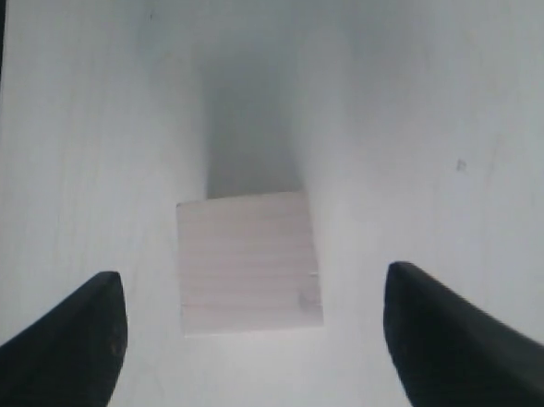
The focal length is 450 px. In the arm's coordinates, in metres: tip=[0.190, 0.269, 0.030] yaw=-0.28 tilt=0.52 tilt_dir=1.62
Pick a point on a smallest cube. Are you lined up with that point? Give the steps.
Smallest cube: at (248, 261)
Where the gripper would land: (257, 297)
Error right in the image ≈ -0.003 m
Error up in the image ≈ 0.010 m
Image right, in the arm's axes = (cos(yaw), sin(yaw)) = (cos(-0.28), sin(-0.28)) = (0.961, -0.276)
Image up, in the arm's axes = (-sin(yaw), cos(yaw)) = (0.276, 0.961)
Move = error right * image right + error up * image up = -0.003 * (0.961, -0.276) + 0.010 * (0.276, 0.961) = (0.000, 0.010) m
Goal = tip + move = (0.190, 0.269) + (0.000, 0.010) = (0.190, 0.279) m
Distance to move = sqrt(0.000^2 + 0.010^2) = 0.010 m
Lined up (within 0.02 m)? 0.010 < 0.02, so yes
